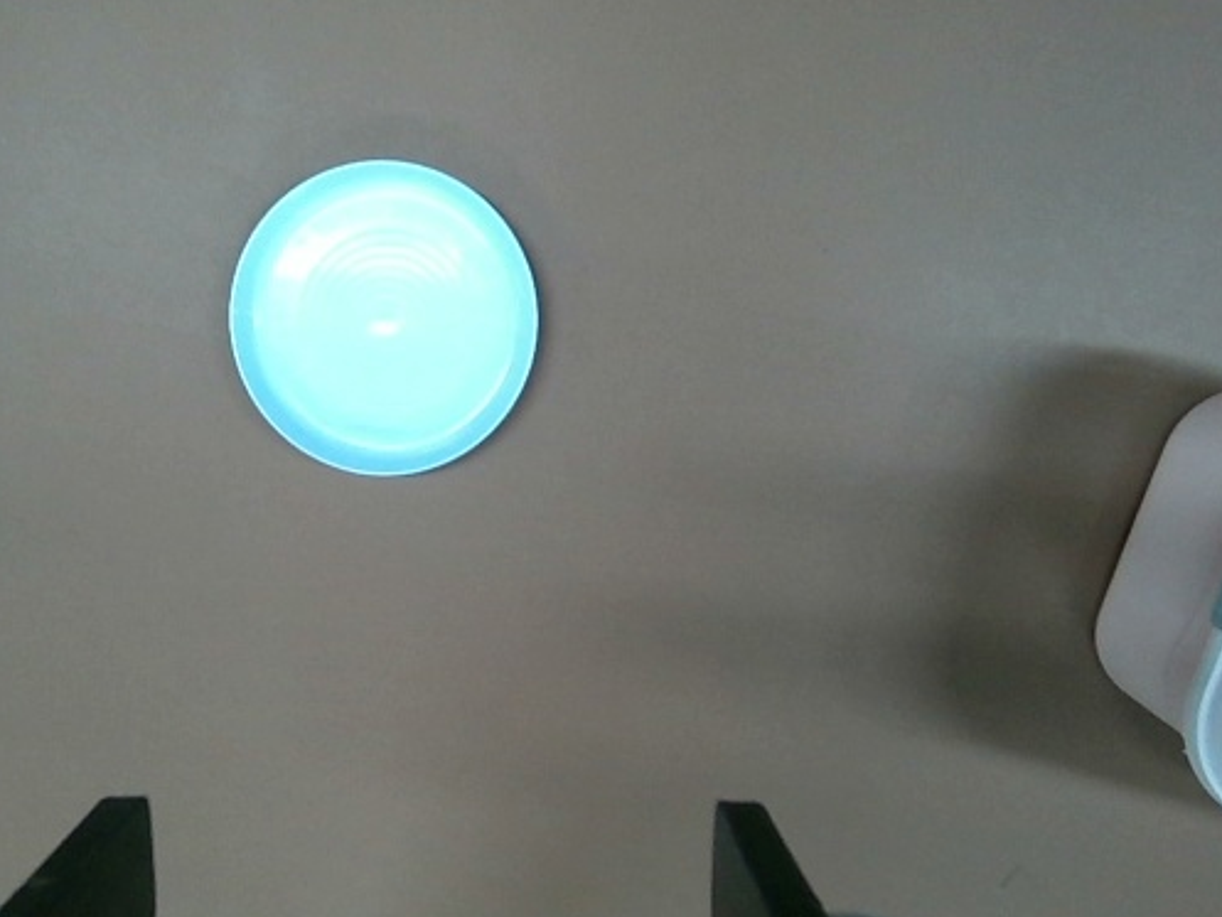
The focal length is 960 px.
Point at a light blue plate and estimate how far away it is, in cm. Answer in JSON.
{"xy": [382, 318], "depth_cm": 57.7}
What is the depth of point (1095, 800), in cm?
60.4
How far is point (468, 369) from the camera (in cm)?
57.9
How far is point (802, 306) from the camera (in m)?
0.57
